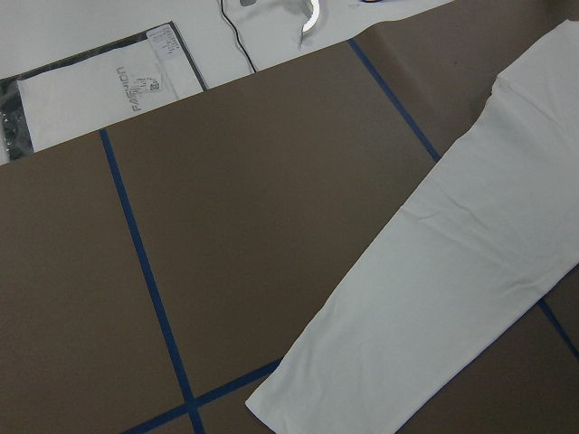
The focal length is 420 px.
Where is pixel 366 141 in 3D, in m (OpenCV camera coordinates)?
(0.106, -0.107, 0.578)

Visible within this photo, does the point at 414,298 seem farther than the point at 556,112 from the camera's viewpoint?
No

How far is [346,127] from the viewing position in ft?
1.932

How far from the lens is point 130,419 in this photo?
0.439m

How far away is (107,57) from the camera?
2.633 feet

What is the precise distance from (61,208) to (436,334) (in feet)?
1.601

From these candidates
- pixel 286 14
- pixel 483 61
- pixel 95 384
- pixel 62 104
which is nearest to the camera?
pixel 95 384

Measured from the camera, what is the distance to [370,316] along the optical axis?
0.477 metres

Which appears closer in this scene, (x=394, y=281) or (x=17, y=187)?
(x=394, y=281)

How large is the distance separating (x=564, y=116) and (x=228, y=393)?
0.575 meters

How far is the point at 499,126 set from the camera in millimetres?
582

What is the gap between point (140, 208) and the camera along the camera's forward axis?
1.783 ft

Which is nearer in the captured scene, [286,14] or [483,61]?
[483,61]

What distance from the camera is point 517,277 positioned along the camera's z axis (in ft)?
1.614

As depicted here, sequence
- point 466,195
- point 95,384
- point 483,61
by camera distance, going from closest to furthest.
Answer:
point 95,384 → point 466,195 → point 483,61

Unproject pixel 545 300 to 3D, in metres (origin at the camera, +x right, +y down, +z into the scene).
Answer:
(0.292, 0.093, 0.480)

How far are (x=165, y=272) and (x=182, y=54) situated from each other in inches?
18.98

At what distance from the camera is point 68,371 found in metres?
0.461

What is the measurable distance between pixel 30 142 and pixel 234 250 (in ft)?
1.528

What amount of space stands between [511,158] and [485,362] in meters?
0.271

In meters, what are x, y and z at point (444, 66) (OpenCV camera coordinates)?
(0.232, -0.230, 0.631)

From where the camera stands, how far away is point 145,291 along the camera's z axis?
49.7cm

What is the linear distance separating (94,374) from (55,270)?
0.139 metres
